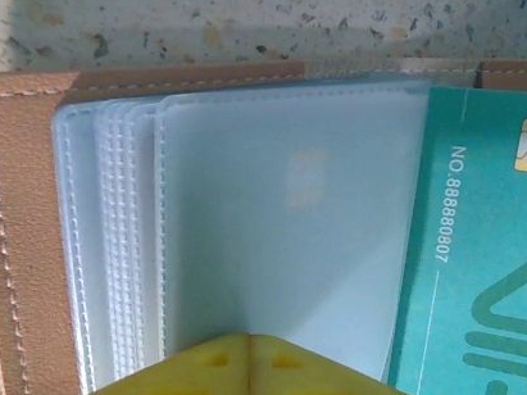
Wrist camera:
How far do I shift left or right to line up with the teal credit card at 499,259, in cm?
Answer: Approximately 5.2 centimetres right.
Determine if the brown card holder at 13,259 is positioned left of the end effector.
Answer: Yes.
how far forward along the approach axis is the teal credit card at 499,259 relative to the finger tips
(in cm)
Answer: 1.8 centimetres more.
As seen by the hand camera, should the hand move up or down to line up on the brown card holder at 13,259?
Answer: Up, as the camera sees it.
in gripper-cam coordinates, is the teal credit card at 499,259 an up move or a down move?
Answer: Nudge it up.
